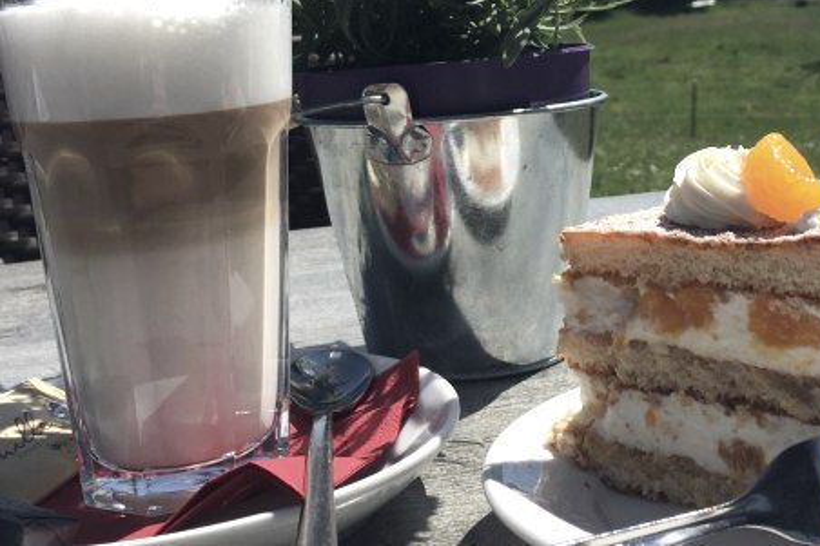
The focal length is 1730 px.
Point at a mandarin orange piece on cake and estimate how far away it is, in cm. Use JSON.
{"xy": [790, 182], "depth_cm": 58.7}
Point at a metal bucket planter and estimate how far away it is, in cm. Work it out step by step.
Position in the image: (456, 225)
Opposite edges: (441, 117), (478, 378)
Apparent size = sqrt((478 - 441)^2 + (378 - 117)^2) = 264 px
Real size ≈ 10.3 cm
Depth = focal length * real size / apparent size = 1730 * 10.3 / 264 = 67.5 cm
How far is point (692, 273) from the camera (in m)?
0.60
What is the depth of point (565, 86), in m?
0.68
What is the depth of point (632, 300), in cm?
62.4
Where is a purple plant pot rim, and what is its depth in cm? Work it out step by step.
Position in the image: (458, 84)
Opposite edges: (298, 95), (588, 77)
Apparent size = sqrt((588 - 298)^2 + (95 - 77)^2) = 291 px
Real size ≈ 11.1 cm
Depth = focal length * real size / apparent size = 1730 * 11.1 / 291 = 66.0 cm
